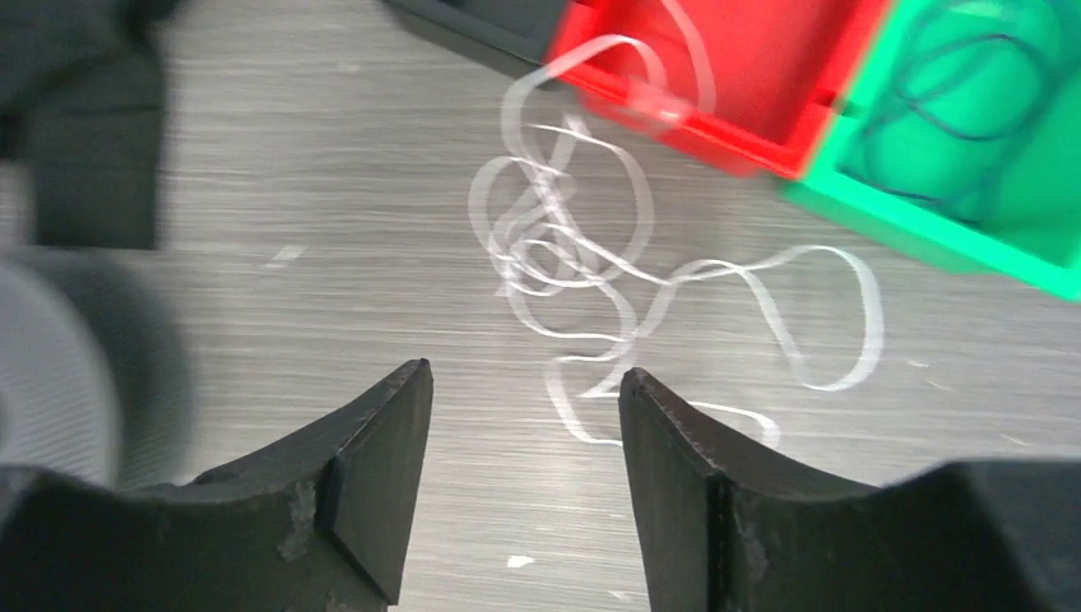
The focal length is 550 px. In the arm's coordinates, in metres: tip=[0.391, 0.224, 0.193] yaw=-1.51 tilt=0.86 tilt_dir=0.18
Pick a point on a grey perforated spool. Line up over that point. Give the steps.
Grey perforated spool: at (58, 395)
Where the gripper would land: (569, 337)
Error right in the picture ≈ -0.277 m
Error up in the picture ≈ -0.030 m
Picture right, in the arm's axes = (cos(yaw), sin(yaw)) = (cos(-1.51), sin(-1.51)) = (0.061, -0.998)
Picture up, in the arm's axes = (-sin(yaw), cos(yaw)) = (0.998, 0.061)
Move = error right · picture right + error up · picture up = -0.277 · (0.061, -0.998) + (-0.030) · (0.998, 0.061) = (-0.047, 0.275) m
Target = tip + move = (0.391, 0.224) + (-0.047, 0.275) = (0.344, 0.499) m
Distance to move = √((-0.047)² + 0.275²) = 0.279 m
Lined up already (within 0.02 m)? 0.279 ≥ 0.02, so no
